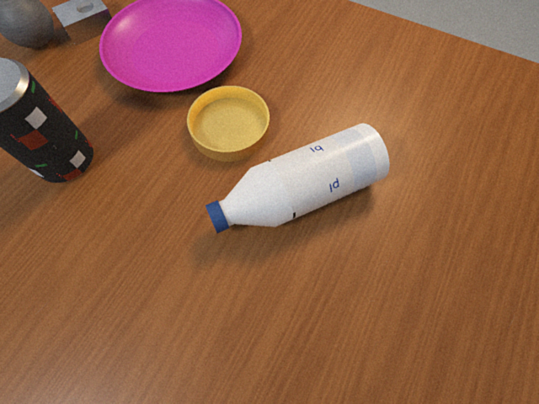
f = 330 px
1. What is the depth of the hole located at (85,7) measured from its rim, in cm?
0.5
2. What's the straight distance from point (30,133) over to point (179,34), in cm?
26.0
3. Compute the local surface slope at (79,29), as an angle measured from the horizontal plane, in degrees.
90
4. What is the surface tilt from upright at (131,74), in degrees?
63
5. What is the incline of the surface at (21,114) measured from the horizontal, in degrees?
90
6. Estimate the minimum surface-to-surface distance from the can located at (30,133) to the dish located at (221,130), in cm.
11.4
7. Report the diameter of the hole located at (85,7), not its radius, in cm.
2.3
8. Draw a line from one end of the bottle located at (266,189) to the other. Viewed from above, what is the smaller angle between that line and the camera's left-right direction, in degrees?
25
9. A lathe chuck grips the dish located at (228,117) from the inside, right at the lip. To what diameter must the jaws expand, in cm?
9.2
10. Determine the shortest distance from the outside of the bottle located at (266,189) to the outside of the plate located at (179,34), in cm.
14.5
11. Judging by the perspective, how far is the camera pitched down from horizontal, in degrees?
66
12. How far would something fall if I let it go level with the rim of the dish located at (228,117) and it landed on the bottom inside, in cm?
1.8
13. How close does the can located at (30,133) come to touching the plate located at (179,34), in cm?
7.9
